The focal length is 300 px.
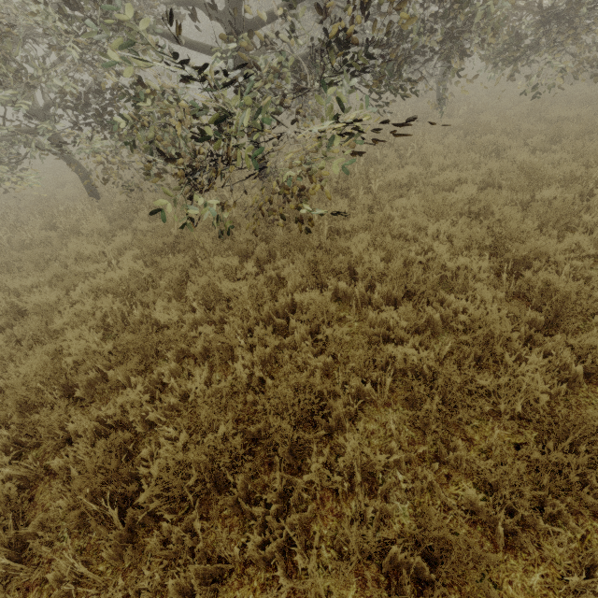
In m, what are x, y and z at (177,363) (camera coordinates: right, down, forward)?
(-1.79, 0.95, 4.43)

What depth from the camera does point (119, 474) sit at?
3.12 meters

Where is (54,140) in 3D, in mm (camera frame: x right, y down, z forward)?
(-6534, -4235, 7996)

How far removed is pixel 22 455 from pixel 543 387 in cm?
574

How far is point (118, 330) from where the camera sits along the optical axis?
199 inches

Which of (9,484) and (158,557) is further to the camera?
(9,484)

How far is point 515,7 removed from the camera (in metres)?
8.40

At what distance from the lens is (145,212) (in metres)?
8.32

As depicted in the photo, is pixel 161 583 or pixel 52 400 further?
pixel 52 400

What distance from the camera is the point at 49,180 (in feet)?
48.4

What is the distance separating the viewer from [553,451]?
2.45m

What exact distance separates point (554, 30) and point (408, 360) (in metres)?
10.8

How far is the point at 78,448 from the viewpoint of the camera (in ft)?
10.9

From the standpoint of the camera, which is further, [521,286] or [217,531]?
[521,286]

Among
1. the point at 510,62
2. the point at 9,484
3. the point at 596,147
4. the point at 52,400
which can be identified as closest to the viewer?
the point at 9,484

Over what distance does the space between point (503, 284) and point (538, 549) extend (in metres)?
3.51

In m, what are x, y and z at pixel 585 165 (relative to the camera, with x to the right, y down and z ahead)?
(6.56, -3.05, 6.84)

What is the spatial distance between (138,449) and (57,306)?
3870mm

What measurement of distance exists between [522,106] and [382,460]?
1460cm

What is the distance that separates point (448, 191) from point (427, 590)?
7456mm

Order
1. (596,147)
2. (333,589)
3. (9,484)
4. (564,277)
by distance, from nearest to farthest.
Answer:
(333,589)
(9,484)
(564,277)
(596,147)

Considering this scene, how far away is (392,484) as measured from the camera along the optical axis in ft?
9.20

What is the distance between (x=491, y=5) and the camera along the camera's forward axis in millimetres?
6770
